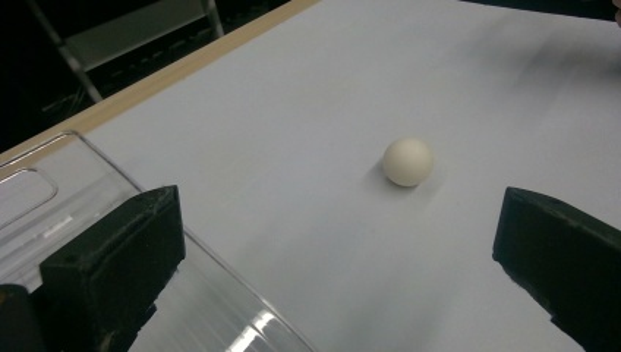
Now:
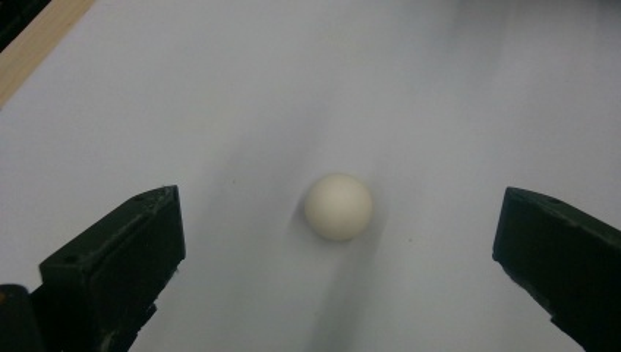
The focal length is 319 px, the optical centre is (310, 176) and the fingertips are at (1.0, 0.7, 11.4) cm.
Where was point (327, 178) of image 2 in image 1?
[401, 139]
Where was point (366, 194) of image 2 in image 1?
[428, 151]
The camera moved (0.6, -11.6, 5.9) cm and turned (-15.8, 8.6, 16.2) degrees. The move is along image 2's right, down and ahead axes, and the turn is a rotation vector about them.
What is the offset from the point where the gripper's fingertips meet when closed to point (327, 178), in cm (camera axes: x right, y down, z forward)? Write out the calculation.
In image 1: (401, 139)
Lens distortion: small
With the camera's turn undone = (401, 139) rotated by (15.8, -8.6, -16.2) degrees = (329, 29)
Parallax in y = 29 − 178 = -149 px
Pixels from centre = 29 − 176 = -147 px
Depth = (focal length × move down − pixels from centre × move ahead) ÷ parallax = (319 × (-11.6) − (-147) × 5.9) ÷ (-149) = (-3700.4 − (-867.3)) ÷ (-149) = -2833.1 ÷ (-149) = 19.0 cm
Right of the camera = (x − centre x) × depth ÷ focal length = (327 − 310) × 19.0 ÷ 319 = 1.0 cm
Down from the camera = (y − centre y) × depth ÷ focal length = (178 − 176) × 19.0 ÷ 319 = 0.1 cm
From the fingertips = (right, down, depth) − fingertips = (1.0, 0.1, 19.0) − (1.0, 0.7, 11.4) = (0.0, -0.6, 7.6) cm
Would the fingertips close on that exact spot? no
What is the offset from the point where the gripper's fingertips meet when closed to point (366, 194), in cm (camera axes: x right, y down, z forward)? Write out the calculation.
In image 1: (428, 151)
Lens distortion: small
With the camera's turn undone = (428, 151) rotated by (15.8, -8.6, -16.2) degrees = (358, 35)
Parallax in y = 35 − 194 = -159 px
Pixels from centre = 35 − 176 = -141 px
Depth = (focal length × move down − pixels from centre × move ahead) ÷ parallax = (319 × (-11.6) − (-141) × 5.9) ÷ (-159) = (-3700.4 − (-831.9)) ÷ (-159) = -2868.5 ÷ (-159) = 18.0 cm
Right of the camera = (x − centre x) × depth ÷ focal length = (366 − 310) × 18.0 ÷ 319 = 3.2 cm
Down from the camera = (y − centre y) × depth ÷ focal length = (194 − 176) × 18.0 ÷ 319 = 1.0 cm
From the fingertips = (right, down, depth) − fingertips = (3.2, 1.0, 18.0) − (1.0, 0.7, 11.4) = (2.2, 0.3, 6.6) cm
Would the fingertips close on that exact spot? no
